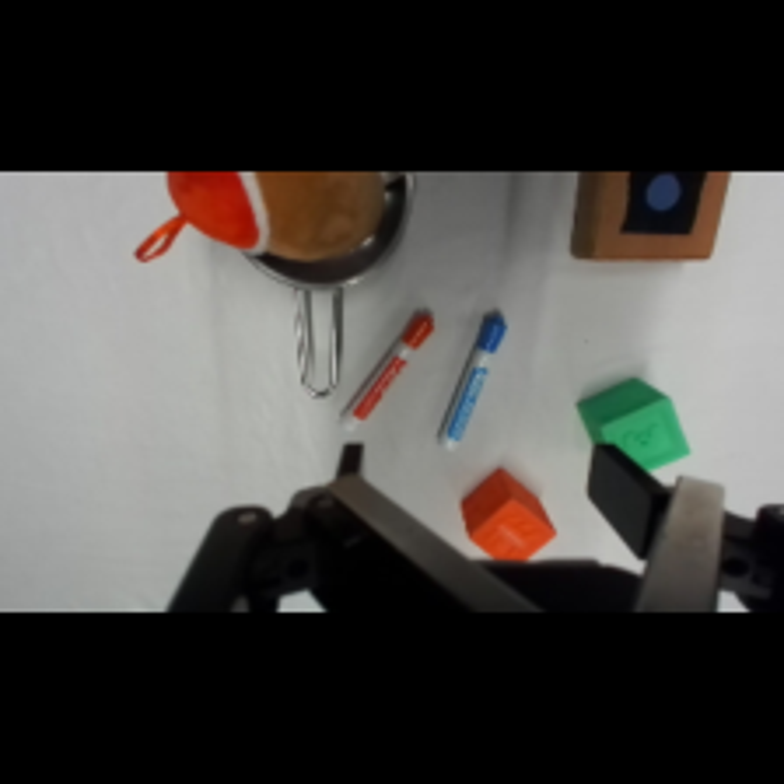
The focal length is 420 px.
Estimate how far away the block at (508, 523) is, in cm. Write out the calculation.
Real size ≈ 6.8 cm
Edge pixels: (480, 491), (533, 551)
Size in pixels = √((533 − 480)² + (551 − 491)²) = 80 px
Distance = focal length × real size ÷ size in pixels = 420 × 6.8 ÷ 80 = 35.7 cm
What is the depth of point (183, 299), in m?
0.357
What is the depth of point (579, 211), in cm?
31.7
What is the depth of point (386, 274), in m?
0.346
